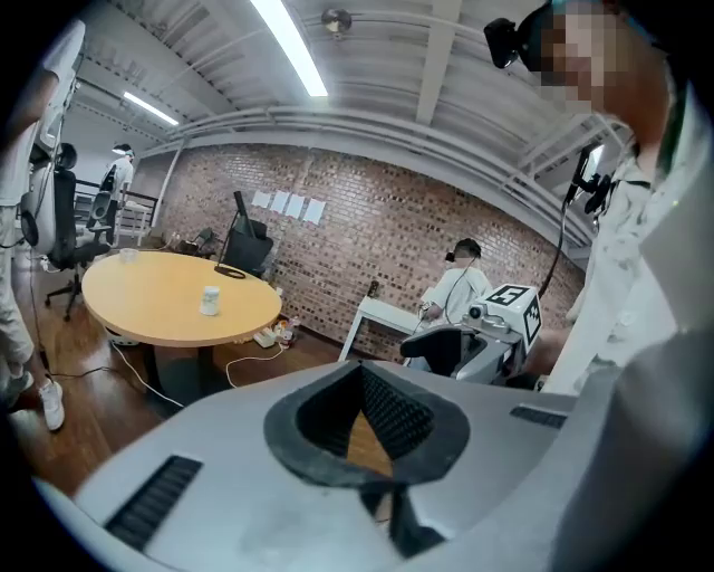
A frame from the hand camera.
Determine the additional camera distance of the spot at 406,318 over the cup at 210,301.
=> 1.12 m
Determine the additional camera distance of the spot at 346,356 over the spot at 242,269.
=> 0.39 m
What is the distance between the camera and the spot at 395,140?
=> 1.55 m
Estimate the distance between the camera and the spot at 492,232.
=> 1.64 m
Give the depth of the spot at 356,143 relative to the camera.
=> 1.76 m
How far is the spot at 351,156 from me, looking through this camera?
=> 1.79 m
